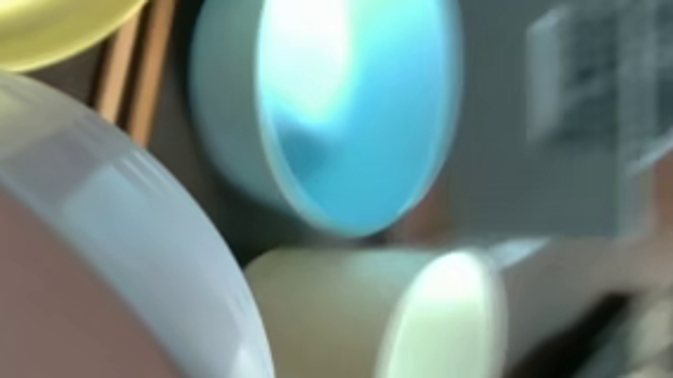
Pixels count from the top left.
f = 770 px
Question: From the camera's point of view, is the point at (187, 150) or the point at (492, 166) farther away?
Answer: The point at (492, 166) is the more distant one.

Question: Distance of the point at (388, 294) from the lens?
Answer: Approximately 25.1 centimetres.

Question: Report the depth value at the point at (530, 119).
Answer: About 38.4 centimetres.

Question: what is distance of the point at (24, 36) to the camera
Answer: That's 21.5 centimetres.

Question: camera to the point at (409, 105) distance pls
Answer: It's about 32.7 centimetres away.

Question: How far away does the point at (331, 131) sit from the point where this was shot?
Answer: Approximately 33.1 centimetres.

